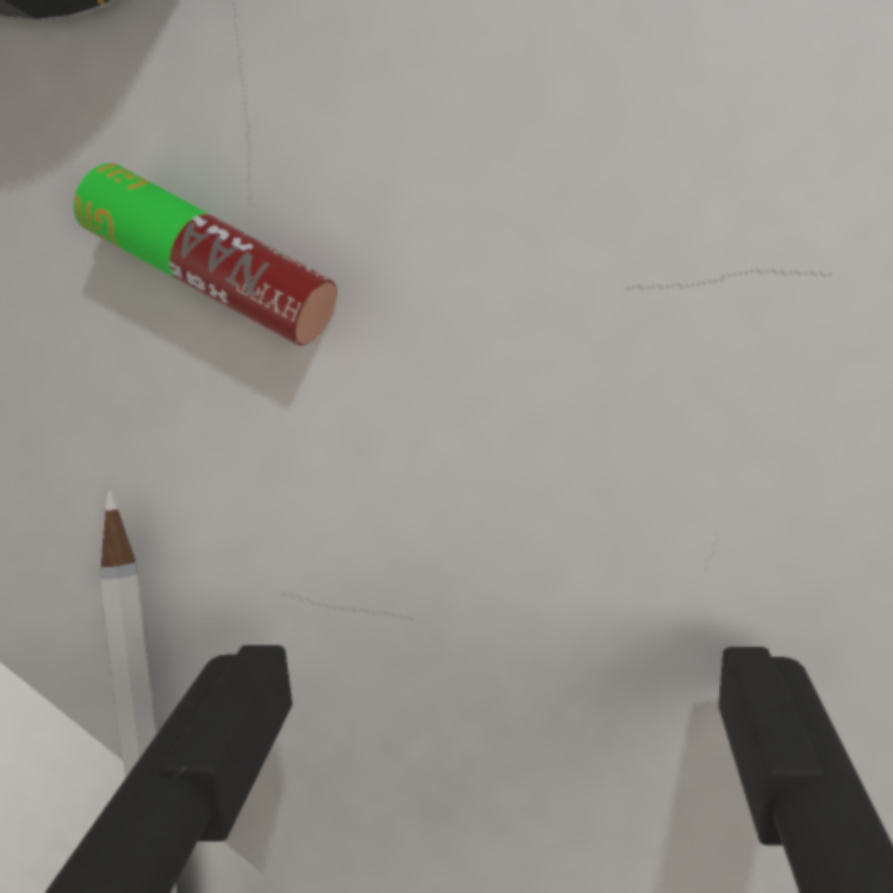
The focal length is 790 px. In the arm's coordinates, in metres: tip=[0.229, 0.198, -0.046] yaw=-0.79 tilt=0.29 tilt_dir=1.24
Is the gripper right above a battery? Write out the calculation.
Battery: pixel (205, 253)
Where the gripper would land: (518, 649)
Offset right in the picture ≈ -0.056 m
Offset up in the picture ≈ 0.077 m
Picture right, in the arm's axes = (cos(yaw), sin(yaw)) = (cos(-0.79), sin(-0.79)) = (0.704, -0.710)
Picture up, in the arm's axes = (-sin(yaw), cos(yaw)) = (0.710, 0.704)
Move = offset right × picture right + offset up × picture up = -0.056 × (0.704, -0.710) + 0.077 × (0.710, 0.704) = (0.015, 0.094) m
Goal = tip + move = (0.229, 0.198) + (0.015, 0.094) = (0.244, 0.292) m
Length of the move = √(0.015² + 0.094²) = 0.095 m
Lined up (within 0.02 m)? 0.095 ≥ 0.02, so no
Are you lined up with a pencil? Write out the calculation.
Pencil: pixel (126, 640)
Where the gripper would land: (518, 649)
Offset right in the picture ≈ -0.081 m
Offset up in the picture ≈ 0.000 m
Picture right, in the arm's axes = (cos(yaw), sin(yaw)) = (cos(-0.79), sin(-0.79)) = (0.704, -0.710)
Picture up, in the arm's axes = (-sin(yaw), cos(yaw)) = (0.710, 0.704)
Move = offset right × picture right + offset up × picture up = -0.081 × (0.704, -0.710) + 0.000 × (0.710, 0.704) = (-0.057, 0.058) m
Goal = tip + move = (0.229, 0.198) + (-0.057, 0.058) = (0.172, 0.256) m
Length of the move = √((-0.057)² + 0.058²) = 0.081 m
Lined up (within 0.02 m)? 0.081 ≥ 0.02, so no
